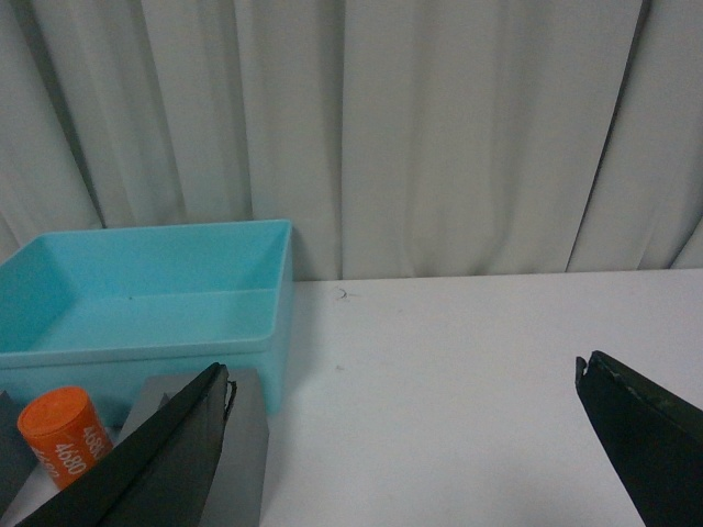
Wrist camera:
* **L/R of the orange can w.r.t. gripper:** left
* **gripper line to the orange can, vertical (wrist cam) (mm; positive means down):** 183
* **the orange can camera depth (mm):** 310
